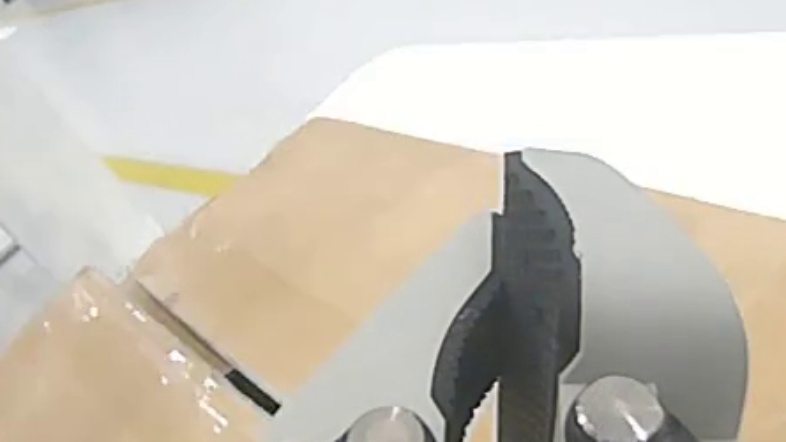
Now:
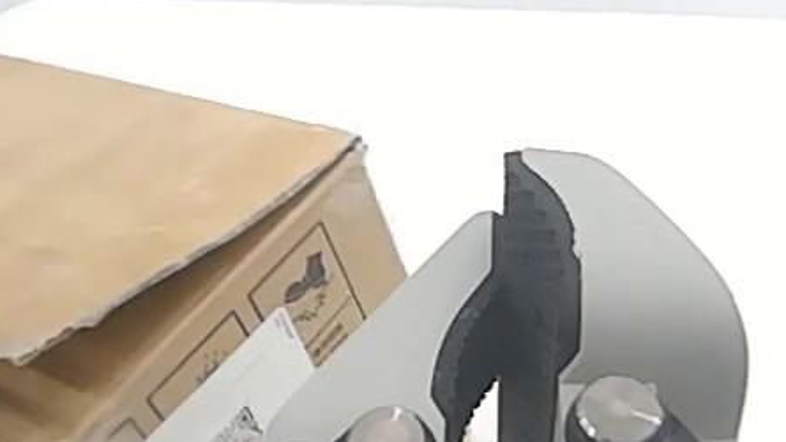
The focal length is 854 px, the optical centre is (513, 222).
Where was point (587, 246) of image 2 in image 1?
moved
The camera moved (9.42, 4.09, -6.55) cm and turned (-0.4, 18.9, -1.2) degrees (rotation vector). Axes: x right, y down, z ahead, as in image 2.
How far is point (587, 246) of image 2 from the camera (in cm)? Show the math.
In image 1: it moved, so can't triangulate
Estimated depth ≈ 10.5 cm
